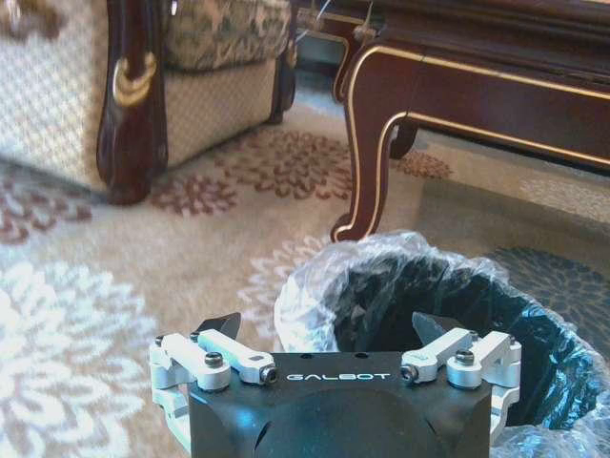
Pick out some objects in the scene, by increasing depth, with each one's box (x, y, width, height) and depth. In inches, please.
1. dark wooden table: [331, 0, 279, 240]; 22.6 in
2. upholstered wooden armchair: [0, 0, 295, 203]; 27.5 in

